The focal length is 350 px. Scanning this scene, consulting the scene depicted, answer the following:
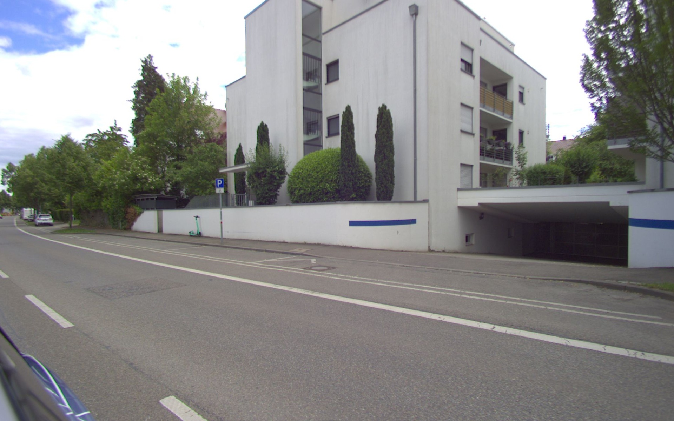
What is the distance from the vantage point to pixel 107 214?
31.1m

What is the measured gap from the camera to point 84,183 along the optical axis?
30.9 metres

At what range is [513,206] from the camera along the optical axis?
15.7 meters

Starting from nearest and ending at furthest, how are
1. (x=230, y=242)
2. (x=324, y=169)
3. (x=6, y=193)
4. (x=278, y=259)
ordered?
1. (x=278, y=259)
2. (x=324, y=169)
3. (x=230, y=242)
4. (x=6, y=193)

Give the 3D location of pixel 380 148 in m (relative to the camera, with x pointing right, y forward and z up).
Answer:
(2.02, 14.62, 2.47)

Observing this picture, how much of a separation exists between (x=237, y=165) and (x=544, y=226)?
21910 millimetres

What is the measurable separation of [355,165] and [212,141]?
21.4 meters

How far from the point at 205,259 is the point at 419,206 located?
8.50 metres

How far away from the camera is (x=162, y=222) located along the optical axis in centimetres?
2364

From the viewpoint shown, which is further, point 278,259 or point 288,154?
point 288,154

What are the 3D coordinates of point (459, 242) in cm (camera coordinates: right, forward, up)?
(612, 1675, -155)

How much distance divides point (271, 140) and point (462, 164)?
1039 centimetres

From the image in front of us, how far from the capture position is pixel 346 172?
14609mm

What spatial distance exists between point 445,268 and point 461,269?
404mm

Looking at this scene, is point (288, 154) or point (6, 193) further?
point (6, 193)

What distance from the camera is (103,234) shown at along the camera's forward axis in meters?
28.3

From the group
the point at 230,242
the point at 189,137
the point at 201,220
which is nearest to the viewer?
the point at 230,242

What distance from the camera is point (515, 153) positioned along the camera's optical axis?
74.3ft

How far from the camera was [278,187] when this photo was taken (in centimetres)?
1708

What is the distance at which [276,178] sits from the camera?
16.2 meters

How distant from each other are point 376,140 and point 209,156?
16.5 m

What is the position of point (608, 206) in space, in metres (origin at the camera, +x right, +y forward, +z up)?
(10.51, 13.31, 0.12)
